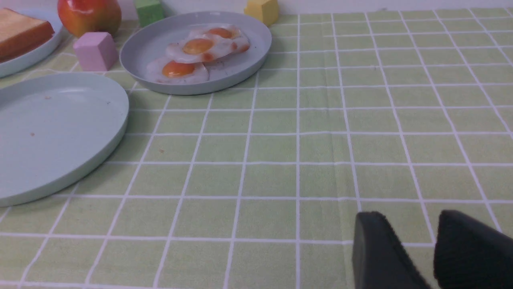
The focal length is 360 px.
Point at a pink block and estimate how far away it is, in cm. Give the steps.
Position in the image: (95, 45)
Edge pixels: (89, 32), (102, 70)
Apparent size = sqrt((102 - 89)**2 + (70 - 32)**2) = 40 px
Actual size ~ 4.9 cm
Distance from the camera = focal length * actual size / apparent size = 360 * 4.9 / 40 = 44.1 cm
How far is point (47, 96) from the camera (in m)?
0.42
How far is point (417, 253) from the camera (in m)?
0.25
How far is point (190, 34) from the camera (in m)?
0.49
